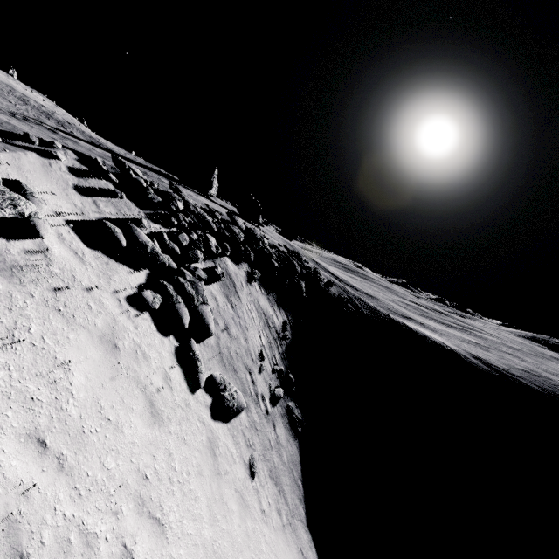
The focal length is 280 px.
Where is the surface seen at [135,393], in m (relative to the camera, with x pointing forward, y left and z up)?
(7.72, 3.97, -3.15)

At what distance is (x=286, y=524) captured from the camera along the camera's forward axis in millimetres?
12016

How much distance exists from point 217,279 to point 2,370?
461 inches

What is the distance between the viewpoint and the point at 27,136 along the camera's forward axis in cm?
938

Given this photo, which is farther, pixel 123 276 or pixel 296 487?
pixel 296 487

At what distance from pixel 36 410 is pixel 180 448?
4.35 meters

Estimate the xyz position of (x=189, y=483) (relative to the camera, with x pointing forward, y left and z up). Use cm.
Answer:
(813, 261, -593)

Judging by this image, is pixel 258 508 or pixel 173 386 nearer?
pixel 173 386

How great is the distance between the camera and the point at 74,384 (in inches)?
244

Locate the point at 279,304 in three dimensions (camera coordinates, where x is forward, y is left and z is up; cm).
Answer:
(2284, 4, -203)

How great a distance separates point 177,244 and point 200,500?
33.7 feet

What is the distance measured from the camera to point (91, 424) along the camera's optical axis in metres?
6.14

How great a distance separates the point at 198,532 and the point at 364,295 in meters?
76.1

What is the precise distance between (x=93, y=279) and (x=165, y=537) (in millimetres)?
6942

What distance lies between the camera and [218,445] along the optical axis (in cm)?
1016

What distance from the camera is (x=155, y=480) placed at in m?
7.09

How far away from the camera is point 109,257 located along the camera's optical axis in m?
9.50

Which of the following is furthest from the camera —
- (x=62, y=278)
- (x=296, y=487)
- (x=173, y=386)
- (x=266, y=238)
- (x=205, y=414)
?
(x=266, y=238)

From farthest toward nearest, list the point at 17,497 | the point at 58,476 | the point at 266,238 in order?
the point at 266,238 > the point at 58,476 > the point at 17,497

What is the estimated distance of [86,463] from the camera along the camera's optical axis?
5707 millimetres

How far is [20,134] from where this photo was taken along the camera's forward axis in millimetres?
10438

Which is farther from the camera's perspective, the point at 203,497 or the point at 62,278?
the point at 203,497

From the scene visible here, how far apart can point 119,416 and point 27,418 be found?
2101 millimetres
